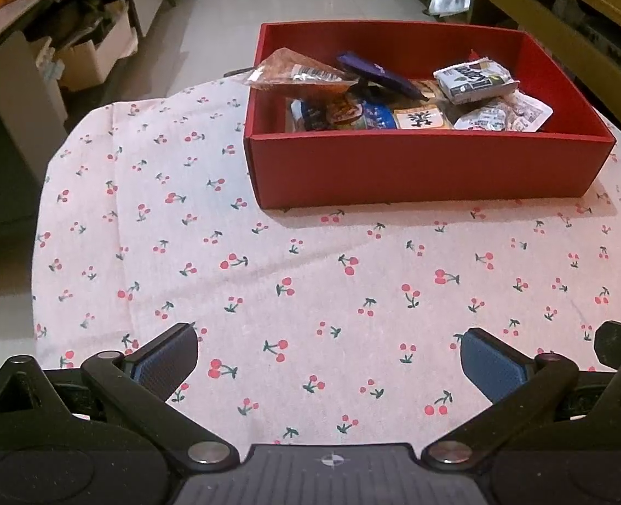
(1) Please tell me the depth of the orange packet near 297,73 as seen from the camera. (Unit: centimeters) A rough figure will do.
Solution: 26 centimeters.
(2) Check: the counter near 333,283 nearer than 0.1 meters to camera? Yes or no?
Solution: No.
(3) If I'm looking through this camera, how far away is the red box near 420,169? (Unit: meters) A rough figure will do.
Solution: 0.27 meters.
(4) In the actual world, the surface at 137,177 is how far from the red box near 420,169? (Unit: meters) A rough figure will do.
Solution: 0.23 meters.
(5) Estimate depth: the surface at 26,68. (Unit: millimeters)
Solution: 395 millimeters.
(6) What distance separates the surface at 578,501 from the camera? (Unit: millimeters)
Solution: 41 millimeters.
